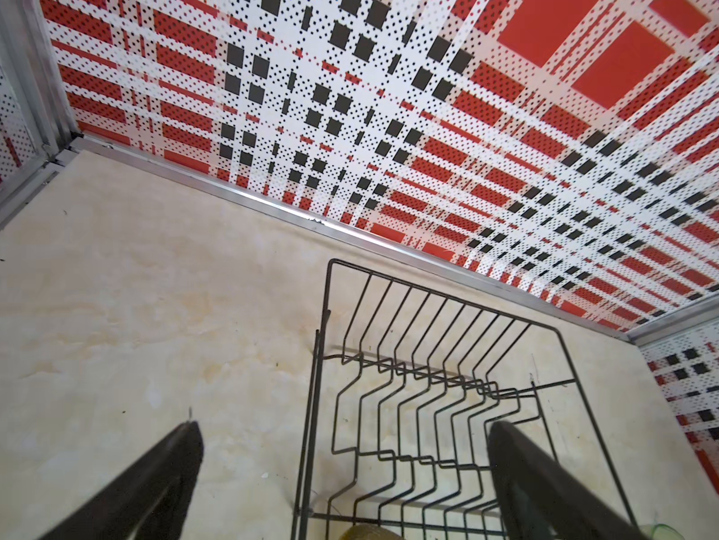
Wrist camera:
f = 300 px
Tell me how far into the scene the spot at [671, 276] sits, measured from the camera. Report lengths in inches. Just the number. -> 25.1
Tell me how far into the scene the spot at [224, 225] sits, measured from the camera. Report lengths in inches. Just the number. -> 16.7
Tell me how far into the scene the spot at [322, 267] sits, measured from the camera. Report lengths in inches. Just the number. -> 18.2
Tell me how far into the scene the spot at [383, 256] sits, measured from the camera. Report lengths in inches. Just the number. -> 21.3
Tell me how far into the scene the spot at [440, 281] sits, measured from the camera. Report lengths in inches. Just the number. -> 22.2
